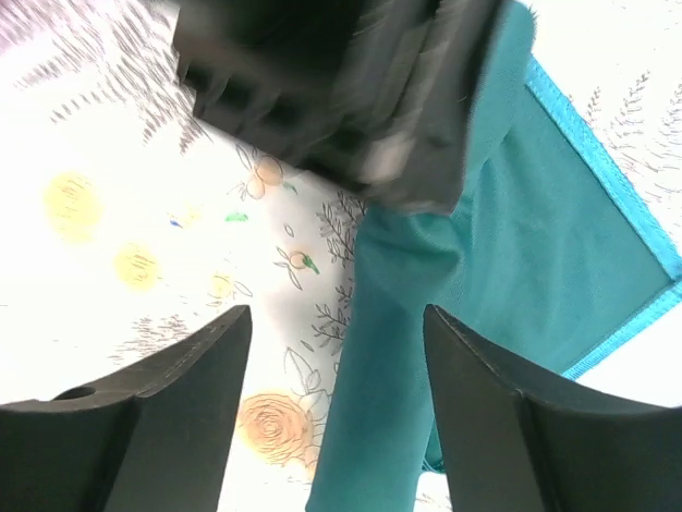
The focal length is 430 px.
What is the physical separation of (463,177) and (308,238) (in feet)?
0.249

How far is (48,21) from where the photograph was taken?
191 millimetres

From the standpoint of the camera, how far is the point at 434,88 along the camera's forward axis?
0.328 feet

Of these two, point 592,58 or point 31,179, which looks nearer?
point 592,58

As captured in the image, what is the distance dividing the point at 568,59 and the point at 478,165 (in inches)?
2.58

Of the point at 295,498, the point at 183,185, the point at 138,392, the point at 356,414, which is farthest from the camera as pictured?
the point at 295,498

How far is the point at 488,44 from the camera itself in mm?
124

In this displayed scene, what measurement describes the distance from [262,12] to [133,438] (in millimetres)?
84

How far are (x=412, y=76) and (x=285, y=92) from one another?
28 millimetres

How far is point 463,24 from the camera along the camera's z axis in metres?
0.102

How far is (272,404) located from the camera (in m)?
0.214

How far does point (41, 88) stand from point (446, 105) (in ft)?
0.610

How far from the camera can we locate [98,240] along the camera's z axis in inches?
8.10

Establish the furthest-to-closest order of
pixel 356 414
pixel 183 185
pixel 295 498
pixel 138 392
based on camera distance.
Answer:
pixel 295 498
pixel 183 185
pixel 356 414
pixel 138 392

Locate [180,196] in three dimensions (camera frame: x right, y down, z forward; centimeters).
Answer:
(-7.5, -2.8, 20.0)

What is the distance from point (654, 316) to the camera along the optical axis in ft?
0.647

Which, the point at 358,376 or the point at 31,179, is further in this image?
the point at 31,179

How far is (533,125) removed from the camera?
0.187m

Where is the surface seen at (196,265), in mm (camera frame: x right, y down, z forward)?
(-69, 4, 205)

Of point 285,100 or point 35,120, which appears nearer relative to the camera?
point 285,100

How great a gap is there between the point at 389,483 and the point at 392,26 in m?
0.170

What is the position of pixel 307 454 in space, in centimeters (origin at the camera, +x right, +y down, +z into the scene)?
(-1.7, 10.2, 21.8)

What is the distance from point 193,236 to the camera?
0.203 meters
